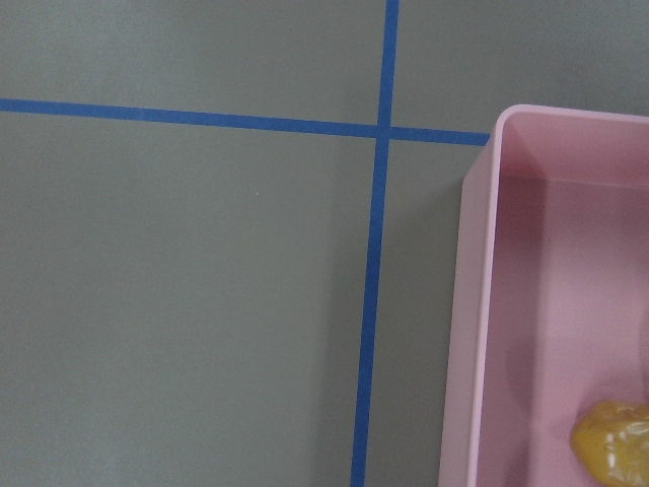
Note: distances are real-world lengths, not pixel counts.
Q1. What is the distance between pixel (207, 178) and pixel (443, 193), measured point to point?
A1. 181 millimetres

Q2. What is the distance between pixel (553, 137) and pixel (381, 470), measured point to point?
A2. 252 millimetres

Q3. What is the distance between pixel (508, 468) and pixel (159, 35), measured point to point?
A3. 420 millimetres

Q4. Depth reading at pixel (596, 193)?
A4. 353 millimetres

